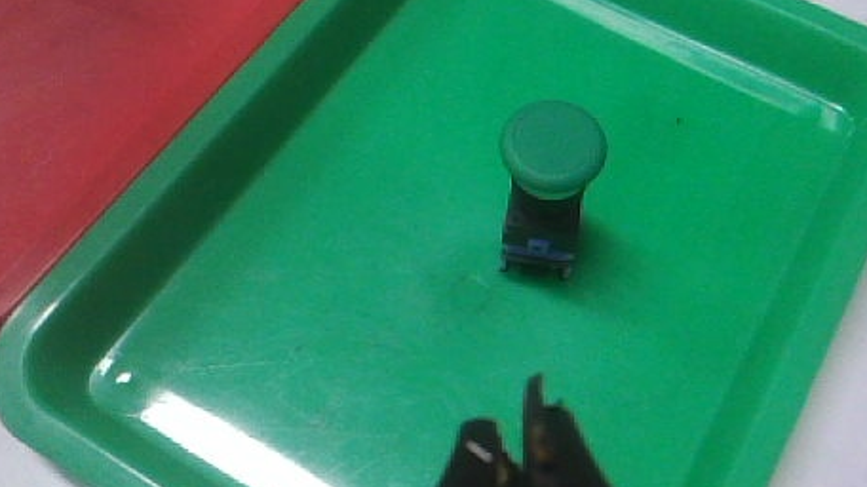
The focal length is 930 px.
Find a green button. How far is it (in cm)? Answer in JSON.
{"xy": [552, 145], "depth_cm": 32.4}
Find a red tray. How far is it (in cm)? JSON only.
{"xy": [44, 84], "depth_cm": 41.7}
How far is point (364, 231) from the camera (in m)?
0.388
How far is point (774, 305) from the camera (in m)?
0.374
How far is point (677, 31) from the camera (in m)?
0.446
